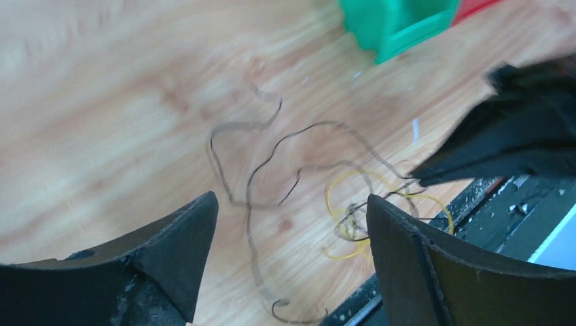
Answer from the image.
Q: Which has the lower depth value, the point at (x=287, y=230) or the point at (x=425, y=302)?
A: the point at (x=425, y=302)
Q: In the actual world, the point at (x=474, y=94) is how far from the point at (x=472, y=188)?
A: 13.6 centimeters
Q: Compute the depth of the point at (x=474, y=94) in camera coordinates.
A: 41.7 centimeters
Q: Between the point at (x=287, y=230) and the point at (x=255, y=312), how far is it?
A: 8.9 centimeters
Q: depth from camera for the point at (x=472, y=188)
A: 42.5 centimeters
